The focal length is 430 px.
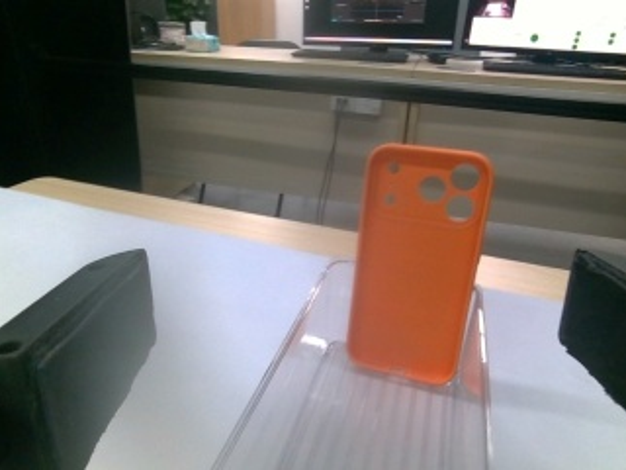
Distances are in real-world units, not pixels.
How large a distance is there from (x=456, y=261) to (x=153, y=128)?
1655mm

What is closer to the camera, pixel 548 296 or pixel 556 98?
pixel 548 296

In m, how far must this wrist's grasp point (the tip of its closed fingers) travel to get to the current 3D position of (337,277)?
0.292

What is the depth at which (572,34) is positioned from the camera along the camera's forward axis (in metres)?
1.404

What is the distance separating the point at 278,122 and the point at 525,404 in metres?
1.383

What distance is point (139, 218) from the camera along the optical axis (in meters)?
0.501

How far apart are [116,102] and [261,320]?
1.198 meters

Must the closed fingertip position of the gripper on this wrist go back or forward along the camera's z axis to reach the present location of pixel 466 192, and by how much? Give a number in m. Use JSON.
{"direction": "forward", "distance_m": 0.146}

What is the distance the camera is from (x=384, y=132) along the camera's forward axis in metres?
1.450

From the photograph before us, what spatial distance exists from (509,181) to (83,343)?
5.016ft

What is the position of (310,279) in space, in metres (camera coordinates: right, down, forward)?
(-0.002, 0.041, 0.397)

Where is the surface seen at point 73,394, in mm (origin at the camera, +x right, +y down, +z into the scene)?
(-36, 24, 65)

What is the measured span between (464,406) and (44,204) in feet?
1.710

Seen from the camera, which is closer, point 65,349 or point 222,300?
point 65,349

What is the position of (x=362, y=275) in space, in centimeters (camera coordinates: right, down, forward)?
(3.4, 2.7, 28.5)

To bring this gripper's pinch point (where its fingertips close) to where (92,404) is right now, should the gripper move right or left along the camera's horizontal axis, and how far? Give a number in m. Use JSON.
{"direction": "left", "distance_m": 0.046}

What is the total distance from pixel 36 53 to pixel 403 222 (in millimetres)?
1475

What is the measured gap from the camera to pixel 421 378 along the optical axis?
0.285 m

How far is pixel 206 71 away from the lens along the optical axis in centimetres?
112.6

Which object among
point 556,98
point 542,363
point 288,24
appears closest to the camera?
point 542,363

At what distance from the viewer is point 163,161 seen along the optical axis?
175.3cm

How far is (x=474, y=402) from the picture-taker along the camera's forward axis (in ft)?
0.896

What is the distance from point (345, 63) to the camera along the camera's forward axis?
4.531 ft

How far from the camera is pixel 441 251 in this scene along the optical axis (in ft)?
0.878

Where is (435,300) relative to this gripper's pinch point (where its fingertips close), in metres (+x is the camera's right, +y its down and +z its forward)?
(0.069, 0.036, 0.162)

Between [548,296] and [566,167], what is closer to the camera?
[548,296]

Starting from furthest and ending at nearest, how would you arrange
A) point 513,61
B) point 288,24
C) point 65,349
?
1. point 288,24
2. point 513,61
3. point 65,349
